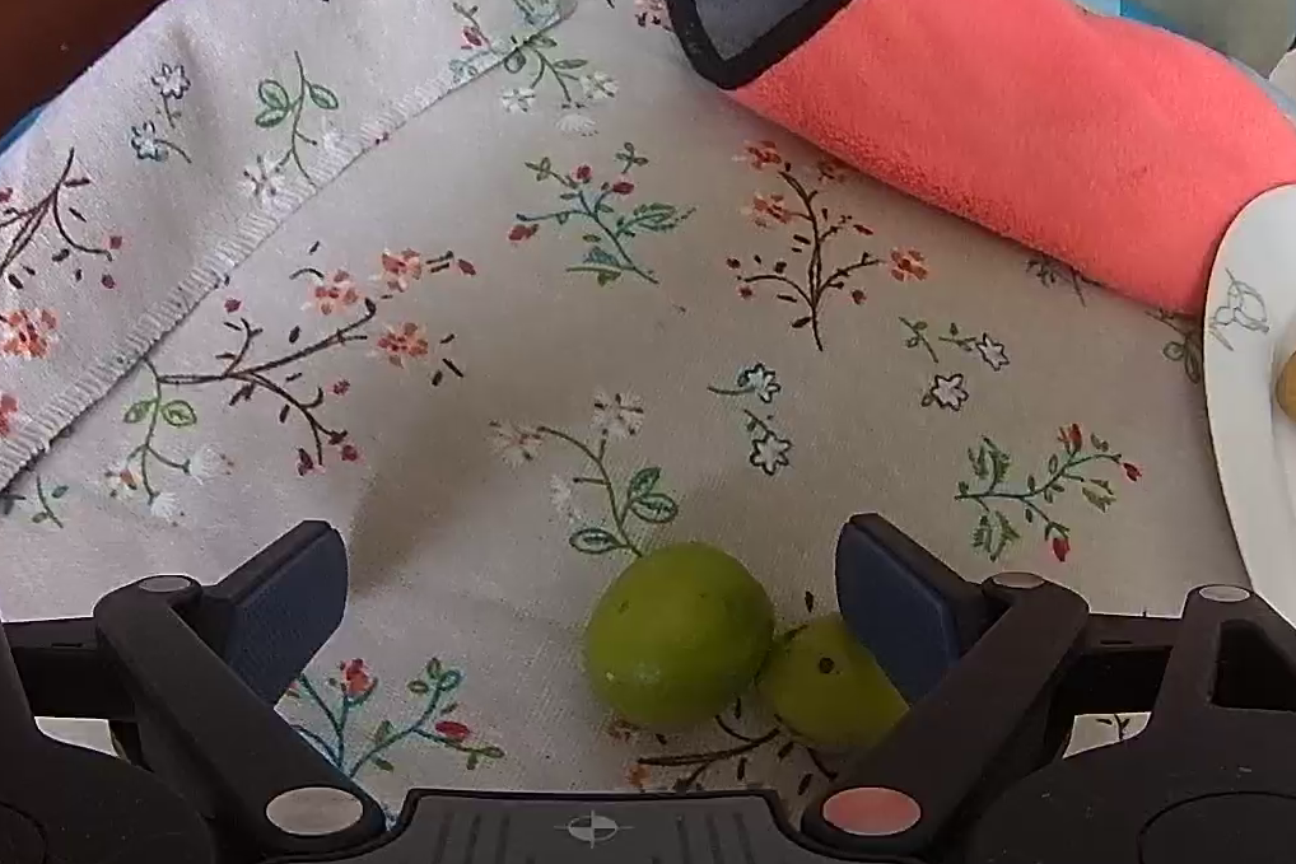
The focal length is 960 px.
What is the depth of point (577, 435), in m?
0.190
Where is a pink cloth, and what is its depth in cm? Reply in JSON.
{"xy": [1114, 146], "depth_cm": 23.1}
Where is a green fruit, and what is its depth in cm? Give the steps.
Position in the image: (675, 640)
Opposite edges: (608, 705), (744, 569)
Apparent size = √((744 − 608)² + (705 − 569)²) = 192 px
Physical size ≈ 3.2 cm
Distance = focal length × physical size ÷ apparent size = 960 × 3.2 ÷ 192 = 16.0 cm
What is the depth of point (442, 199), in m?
0.221
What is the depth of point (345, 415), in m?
0.187
